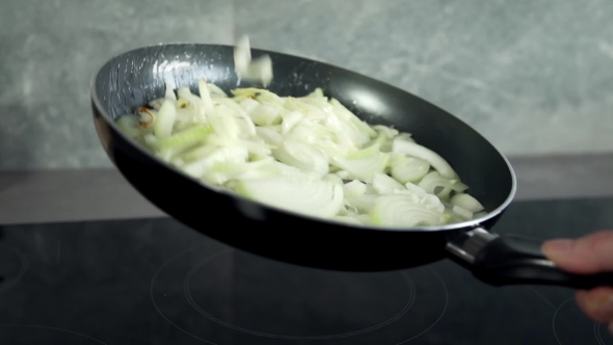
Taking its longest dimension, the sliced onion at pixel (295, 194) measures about 7.1 cm.
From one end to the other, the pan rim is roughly 26.9 cm.
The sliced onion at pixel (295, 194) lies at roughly 63.4 cm from the camera.
